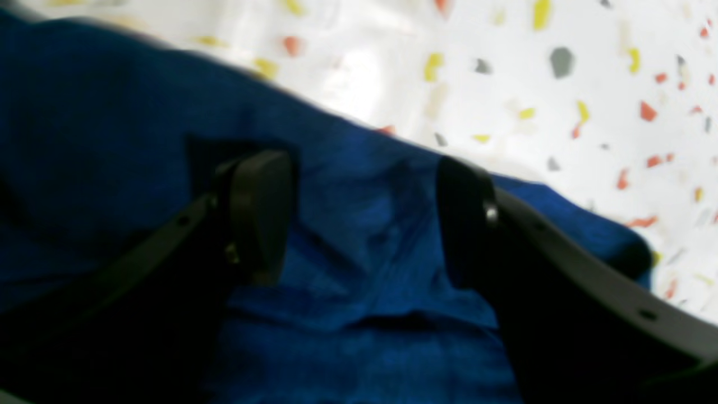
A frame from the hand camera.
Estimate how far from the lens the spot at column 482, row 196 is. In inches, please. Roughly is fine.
3 in
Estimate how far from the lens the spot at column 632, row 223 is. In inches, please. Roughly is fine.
7 in
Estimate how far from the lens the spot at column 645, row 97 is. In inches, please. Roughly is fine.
6 in
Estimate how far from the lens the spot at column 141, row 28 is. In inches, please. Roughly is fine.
4 in
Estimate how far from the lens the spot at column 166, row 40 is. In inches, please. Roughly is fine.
4 in
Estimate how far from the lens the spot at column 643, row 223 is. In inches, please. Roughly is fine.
7 in
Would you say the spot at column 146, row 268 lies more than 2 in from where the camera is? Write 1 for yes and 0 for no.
1
